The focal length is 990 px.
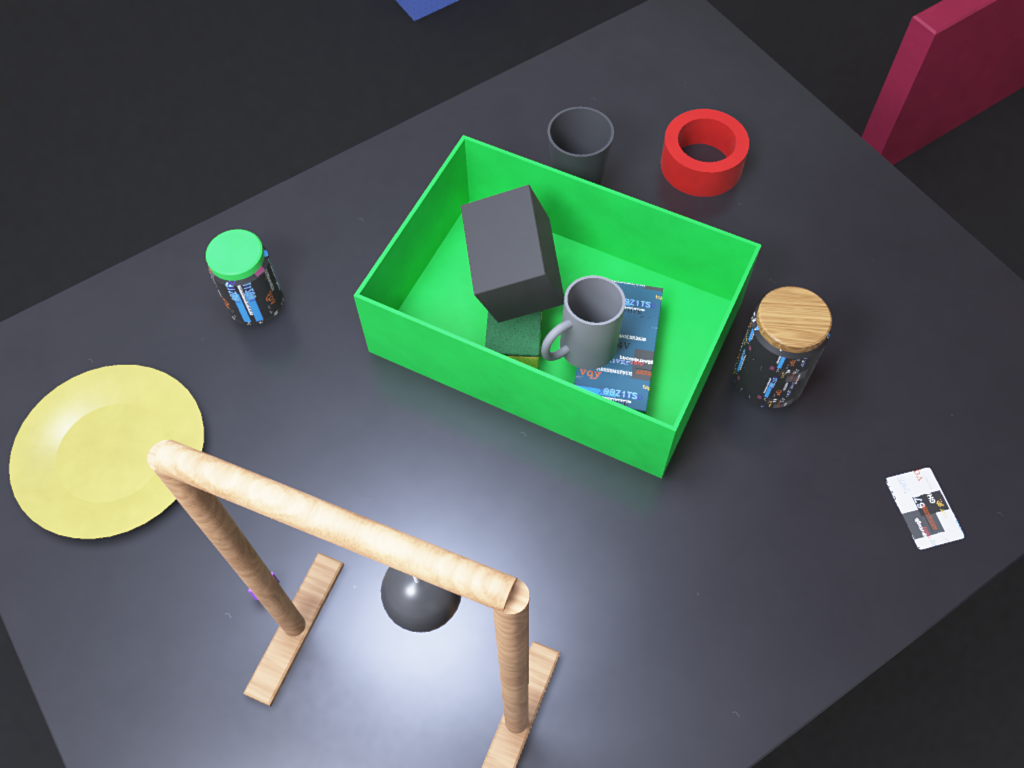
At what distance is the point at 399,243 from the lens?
1.142 metres

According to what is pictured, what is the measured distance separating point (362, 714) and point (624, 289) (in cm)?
56.2

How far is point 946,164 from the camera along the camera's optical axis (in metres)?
2.244

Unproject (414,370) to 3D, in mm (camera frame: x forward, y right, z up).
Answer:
(1181, -116, 16)

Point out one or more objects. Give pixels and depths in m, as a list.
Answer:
- ball (416,602): 0.666 m

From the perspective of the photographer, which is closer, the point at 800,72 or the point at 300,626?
the point at 300,626

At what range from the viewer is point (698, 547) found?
42.21 inches

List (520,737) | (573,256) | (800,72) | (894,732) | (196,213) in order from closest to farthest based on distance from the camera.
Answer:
(520,737), (573,256), (894,732), (196,213), (800,72)

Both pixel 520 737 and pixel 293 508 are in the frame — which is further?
pixel 520 737

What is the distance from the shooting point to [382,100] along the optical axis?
236.3 cm

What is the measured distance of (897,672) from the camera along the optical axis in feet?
5.584

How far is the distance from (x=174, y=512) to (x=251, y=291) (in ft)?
0.872

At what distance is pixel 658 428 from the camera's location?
1019mm

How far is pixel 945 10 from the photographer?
6.201 feet

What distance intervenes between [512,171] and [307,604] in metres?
0.563

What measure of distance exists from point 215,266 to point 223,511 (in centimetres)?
45.9

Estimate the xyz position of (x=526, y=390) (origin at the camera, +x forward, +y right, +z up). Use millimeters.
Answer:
(1087, 16, -7)

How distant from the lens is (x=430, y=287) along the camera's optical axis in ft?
4.060
